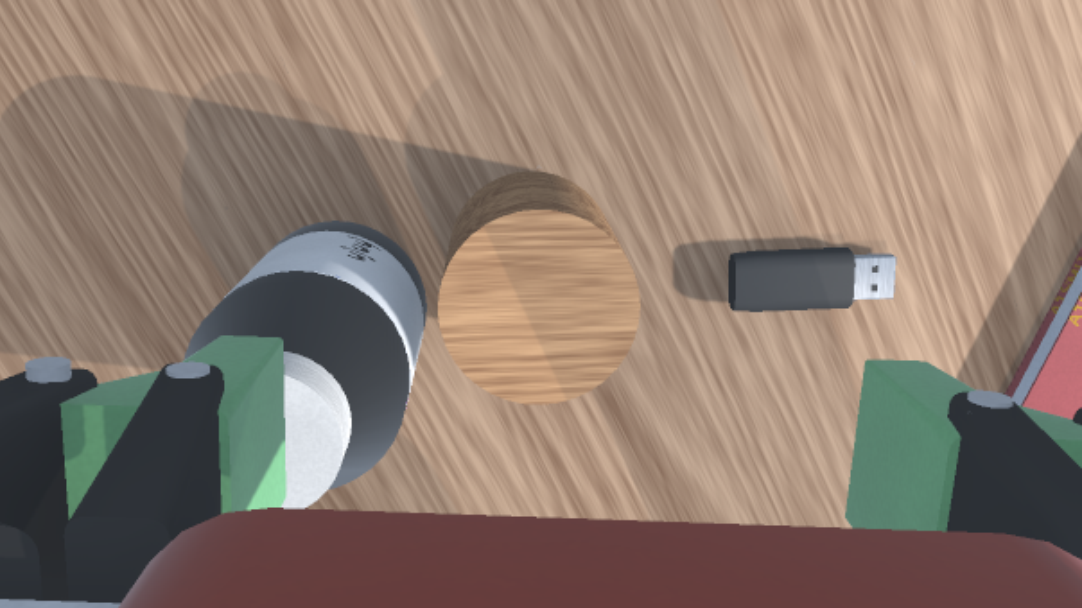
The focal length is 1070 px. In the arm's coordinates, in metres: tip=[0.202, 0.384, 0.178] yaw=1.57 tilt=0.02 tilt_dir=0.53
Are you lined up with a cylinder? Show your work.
Cylinder: pixel (537, 291)
Going straight down, the gripper lands at: (541, 266)
Offset right in the image ≈ -0.001 m
Offset up in the image ≈ -0.006 m
Image right, in the arm's axes = (cos(yaw), sin(yaw)) = (cos(1.57), sin(1.57)) = (0.001, 1.000)
Image up, in the arm's axes = (-sin(yaw), cos(yaw)) = (-1.000, 0.001)
Move = offset right * image right + offset up * image up = -0.001 * (0.001, 1.000) + (-0.006) * (-1.000, 0.001) = (0.006, -0.001) m
New position = tip + move = (0.202, 0.384) + (0.006, -0.001) = (0.208, 0.383) m
Length of the move = sqrt(0.006^2 + (-0.001)^2) = 0.006 m
Lined up (within 0.02 m)? 0.006 < 0.02, so yes
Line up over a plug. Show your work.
Plug: pixel (808, 278)
Going straight down, the gripper lands at: (541, 266)
Offset right in the image ≈ 0.075 m
Offset up in the image ≈ -0.013 m
Image right, in the arm's axes = (cos(yaw), sin(yaw)) = (cos(1.57), sin(1.57)) = (0.001, 1.000)
Image up, in the arm's axes = (-sin(yaw), cos(yaw)) = (-1.000, 0.001)
Move = offset right * image right + offset up * image up = 0.075 * (0.001, 1.000) + (-0.013) * (-1.000, 0.001) = (0.013, 0.075) m
New position = tip + move = (0.202, 0.384) + (0.013, 0.075) = (0.215, 0.459) m
Length of the move = sqrt(0.013^2 + 0.075^2) = 0.076 m
Lined up before moving (within 0.02 m)? 0.076 >= 0.02, so no
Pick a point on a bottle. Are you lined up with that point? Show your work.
Bottle: pixel (332, 347)
Going straight down, the gripper lands at: (541, 266)
Offset right in the image ≈ -0.044 m
Offset up in the image ≈ -0.013 m
Image right, in the arm's axes = (cos(yaw), sin(yaw)) = (cos(1.57), sin(1.57)) = (0.001, 1.000)
Image up, in the arm's axes = (-sin(yaw), cos(yaw)) = (-1.000, 0.001)
Move = offset right * image right + offset up * image up = -0.044 * (0.001, 1.000) + (-0.013) * (-1.000, 0.001) = (0.013, -0.044) m
New position = tip + move = (0.202, 0.384) + (0.013, -0.044) = (0.215, 0.340) m
Length of the move = sqrt(0.013^2 + (-0.044)^2) = 0.046 m
Lined up (within 0.02 m)? 0.046 >= 0.02, so no
